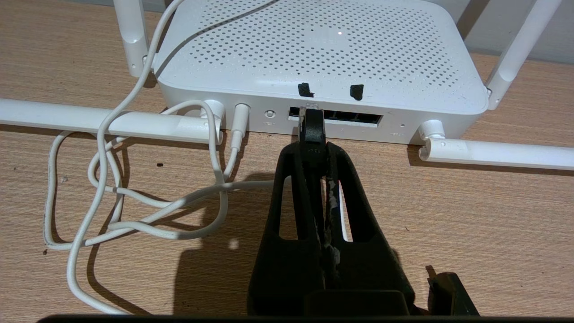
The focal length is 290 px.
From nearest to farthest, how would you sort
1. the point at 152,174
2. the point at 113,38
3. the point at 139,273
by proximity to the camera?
the point at 139,273
the point at 152,174
the point at 113,38

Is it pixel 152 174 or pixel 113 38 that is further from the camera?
pixel 113 38

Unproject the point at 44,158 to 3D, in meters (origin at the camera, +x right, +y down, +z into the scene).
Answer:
(-0.140, -0.004, 0.165)

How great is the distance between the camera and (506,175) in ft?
0.619

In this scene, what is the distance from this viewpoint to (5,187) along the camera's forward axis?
0.155m

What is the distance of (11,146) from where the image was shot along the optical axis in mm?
168

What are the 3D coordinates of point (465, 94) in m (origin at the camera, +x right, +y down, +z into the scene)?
(0.108, -0.043, 0.176)

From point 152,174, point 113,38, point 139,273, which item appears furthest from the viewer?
point 113,38

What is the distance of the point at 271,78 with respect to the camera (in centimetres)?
16.6

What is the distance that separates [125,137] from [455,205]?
19.7 cm

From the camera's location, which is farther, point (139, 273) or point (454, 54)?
point (454, 54)

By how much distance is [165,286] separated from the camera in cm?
13.6

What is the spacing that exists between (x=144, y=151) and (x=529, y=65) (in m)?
0.327

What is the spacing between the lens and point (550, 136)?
0.213 metres

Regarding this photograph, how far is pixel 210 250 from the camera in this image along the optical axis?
14.6 centimetres

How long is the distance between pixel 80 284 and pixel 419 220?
177 millimetres

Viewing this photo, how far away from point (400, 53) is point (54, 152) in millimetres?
219

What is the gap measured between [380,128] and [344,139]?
2.4 centimetres

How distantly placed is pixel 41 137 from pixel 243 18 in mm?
145

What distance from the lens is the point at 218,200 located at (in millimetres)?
161

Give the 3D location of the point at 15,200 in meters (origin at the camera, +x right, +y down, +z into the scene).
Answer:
(-0.144, 0.019, 0.152)

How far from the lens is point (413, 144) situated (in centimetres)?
19.3
